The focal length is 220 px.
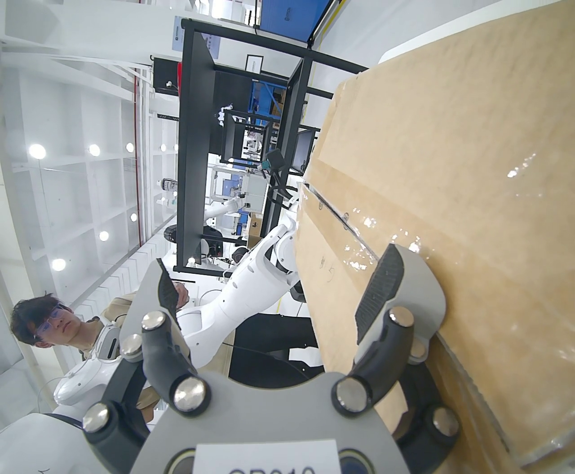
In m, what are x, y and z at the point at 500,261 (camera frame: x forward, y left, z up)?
(0.072, -0.078, -0.008)

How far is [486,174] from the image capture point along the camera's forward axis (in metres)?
0.087

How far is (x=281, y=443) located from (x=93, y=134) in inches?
184.78

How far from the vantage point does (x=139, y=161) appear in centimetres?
441.5

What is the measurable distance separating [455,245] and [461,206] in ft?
0.057

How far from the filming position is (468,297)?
0.081 meters

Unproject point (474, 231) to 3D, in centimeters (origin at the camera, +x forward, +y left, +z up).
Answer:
(8.3, -7.8, 0.3)

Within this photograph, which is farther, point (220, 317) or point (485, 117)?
point (220, 317)

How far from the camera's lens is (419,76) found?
12.6 cm

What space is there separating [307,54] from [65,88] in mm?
3830

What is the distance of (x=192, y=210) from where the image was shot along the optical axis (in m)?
0.820

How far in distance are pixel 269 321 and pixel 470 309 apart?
0.958 m

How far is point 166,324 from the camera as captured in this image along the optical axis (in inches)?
2.99

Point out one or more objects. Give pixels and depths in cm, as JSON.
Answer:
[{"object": "closed cardboard box", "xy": [450, 157], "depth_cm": 10.3}]

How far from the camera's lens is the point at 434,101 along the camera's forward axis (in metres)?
0.115

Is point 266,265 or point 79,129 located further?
point 79,129

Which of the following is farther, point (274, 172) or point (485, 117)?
point (274, 172)

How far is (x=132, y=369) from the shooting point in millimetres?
73
